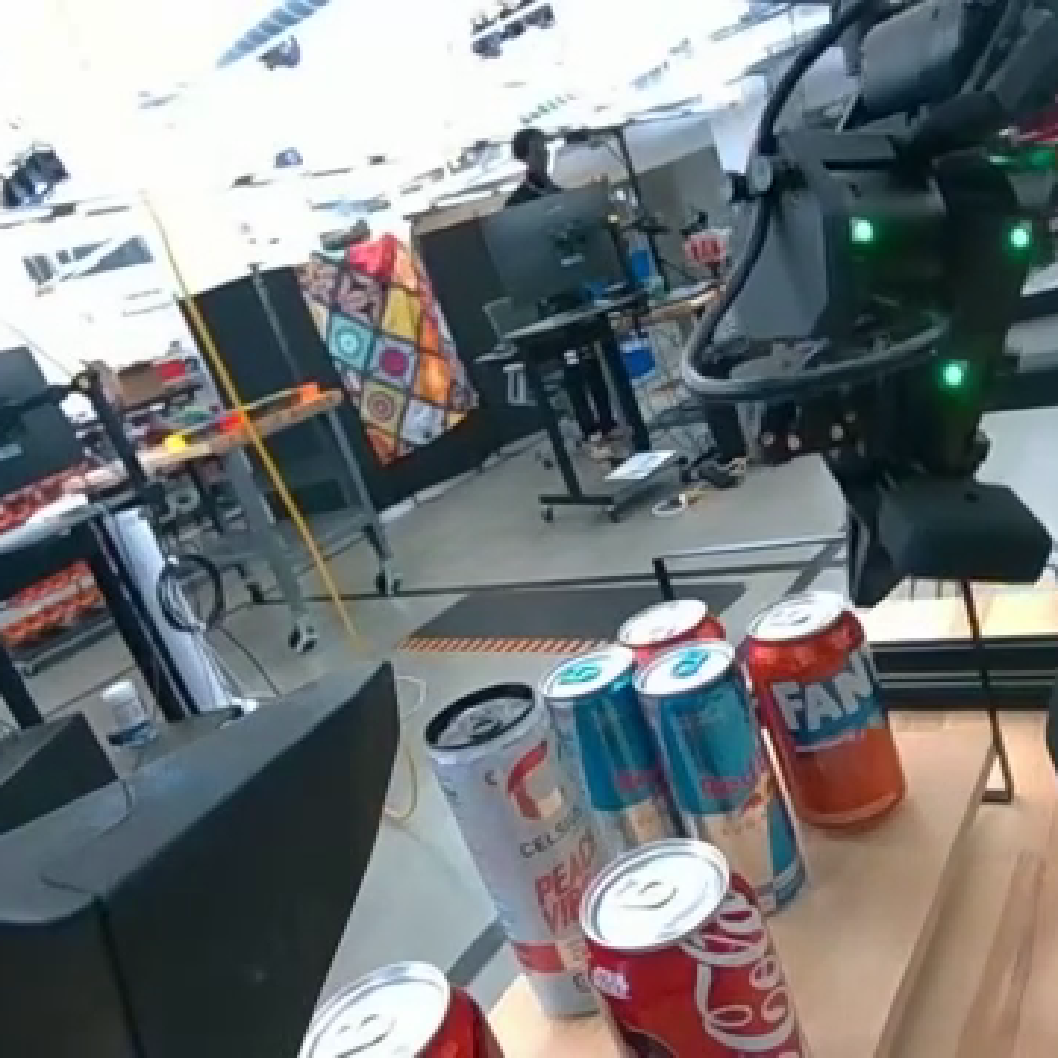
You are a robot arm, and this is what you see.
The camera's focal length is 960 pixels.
### With y growing downward, would a filter keeping objects whose y is smaller than the y of the blue-and-silver can at (x=727, y=792) keep the red cola can at (x=686, y=968)?
no

### For the silver-topped can at (x=498, y=753) to have a larger x coordinate than the red cola can at (x=686, y=968), which way must the x-axis increase across the image: right or left?
left

### After rotating the frame by 180°, which direction from the silver-topped can at (x=498, y=753), left or right, would you look to find the orange can at (x=812, y=665)?
left

### Trimming one side off the image so that the blue-and-silver can at (x=727, y=792) is cut out, which side goes, the right or left?
right

